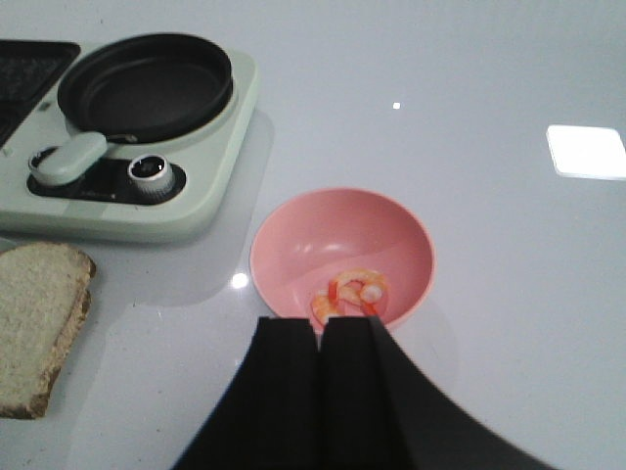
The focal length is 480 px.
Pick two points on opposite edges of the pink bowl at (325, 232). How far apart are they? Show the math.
Physical size: about 13.3 cm
Edge pixels: (250, 264), (434, 254)
Apparent size = sqrt((434 - 250)^2 + (264 - 254)^2) = 184 px
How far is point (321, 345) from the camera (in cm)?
10.6
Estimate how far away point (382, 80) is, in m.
0.584
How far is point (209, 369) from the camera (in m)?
0.359
